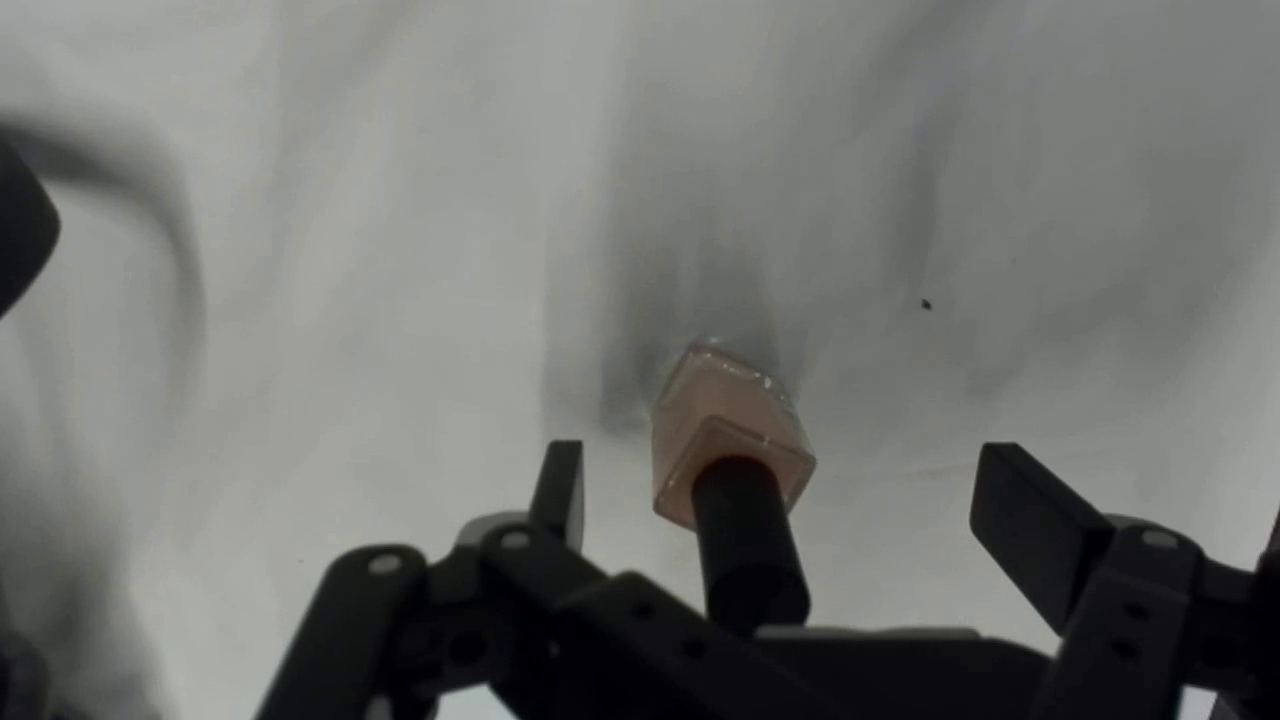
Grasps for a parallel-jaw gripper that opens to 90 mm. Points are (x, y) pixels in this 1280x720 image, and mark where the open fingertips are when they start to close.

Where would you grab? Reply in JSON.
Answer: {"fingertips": [[609, 483], [867, 490]]}

